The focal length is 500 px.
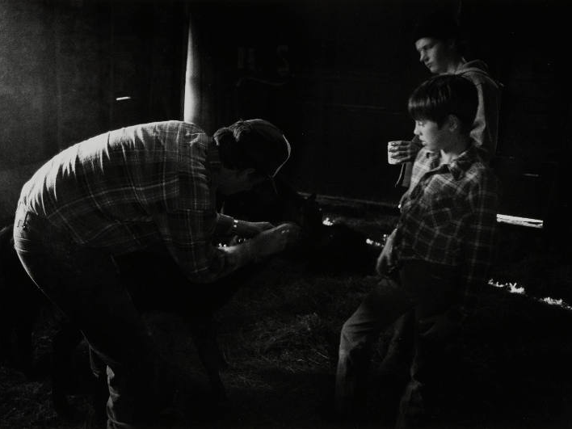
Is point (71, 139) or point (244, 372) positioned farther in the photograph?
point (71, 139)

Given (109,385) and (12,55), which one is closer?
(109,385)

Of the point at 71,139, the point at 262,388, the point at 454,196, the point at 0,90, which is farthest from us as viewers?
the point at 71,139

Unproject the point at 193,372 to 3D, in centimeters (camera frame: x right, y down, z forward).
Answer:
(-65, 111, 353)

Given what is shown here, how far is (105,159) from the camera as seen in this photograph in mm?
2279

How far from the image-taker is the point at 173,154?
221cm

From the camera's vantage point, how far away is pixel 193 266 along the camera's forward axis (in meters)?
2.27

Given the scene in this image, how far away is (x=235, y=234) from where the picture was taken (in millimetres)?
3131

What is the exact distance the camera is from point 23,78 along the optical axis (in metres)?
4.57

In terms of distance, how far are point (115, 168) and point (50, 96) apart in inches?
127

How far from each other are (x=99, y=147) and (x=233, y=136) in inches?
25.0

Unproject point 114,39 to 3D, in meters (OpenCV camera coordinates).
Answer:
(-1.98, -2.01, 5.74)

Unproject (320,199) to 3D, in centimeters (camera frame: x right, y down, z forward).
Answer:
(57, -24, 840)

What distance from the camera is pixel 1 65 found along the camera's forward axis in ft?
14.2

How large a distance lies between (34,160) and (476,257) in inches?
164

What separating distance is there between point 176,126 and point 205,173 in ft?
0.92

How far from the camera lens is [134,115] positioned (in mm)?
6296

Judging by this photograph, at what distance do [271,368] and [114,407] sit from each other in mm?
1436

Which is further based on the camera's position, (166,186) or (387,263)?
(387,263)

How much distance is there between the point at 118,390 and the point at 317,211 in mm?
2272

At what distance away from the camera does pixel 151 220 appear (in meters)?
2.42

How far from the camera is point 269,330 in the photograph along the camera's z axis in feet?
14.0

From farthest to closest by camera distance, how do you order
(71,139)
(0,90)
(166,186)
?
(71,139) → (0,90) → (166,186)
